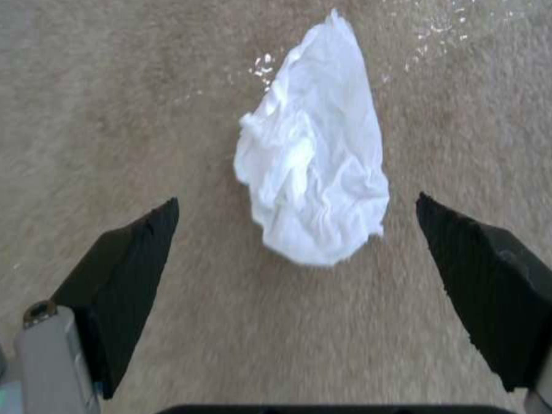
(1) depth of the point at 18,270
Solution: 7.2 in
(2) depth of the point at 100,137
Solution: 7.5 in
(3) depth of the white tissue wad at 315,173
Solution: 6.5 in
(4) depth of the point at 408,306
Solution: 6.7 in
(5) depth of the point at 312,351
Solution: 6.7 in
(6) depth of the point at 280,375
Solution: 6.6 in
